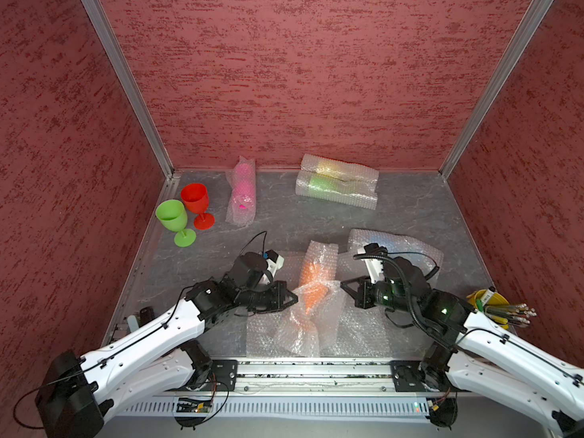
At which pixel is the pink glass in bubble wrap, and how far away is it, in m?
(241, 200), 1.032 m
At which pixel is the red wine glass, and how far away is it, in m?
(195, 196), 0.955 m
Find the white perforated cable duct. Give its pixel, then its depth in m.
(414, 406), 0.719 m
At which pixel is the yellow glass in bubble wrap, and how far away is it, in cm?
(343, 170), 112.7 cm
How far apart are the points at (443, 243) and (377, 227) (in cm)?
23.4
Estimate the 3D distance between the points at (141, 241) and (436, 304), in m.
0.983
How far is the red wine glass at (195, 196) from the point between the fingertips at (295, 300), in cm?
47.4
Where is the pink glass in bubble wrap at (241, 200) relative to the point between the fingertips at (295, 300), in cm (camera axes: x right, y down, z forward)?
-19.2, -25.9, 28.4
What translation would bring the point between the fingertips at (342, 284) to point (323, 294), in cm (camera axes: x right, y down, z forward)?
-4.9, 3.0, 0.7
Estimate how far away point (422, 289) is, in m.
0.572
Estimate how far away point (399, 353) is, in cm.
79.6
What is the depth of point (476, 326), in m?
0.516
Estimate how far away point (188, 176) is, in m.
1.216
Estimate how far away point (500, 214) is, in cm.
94.8
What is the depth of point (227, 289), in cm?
59.7
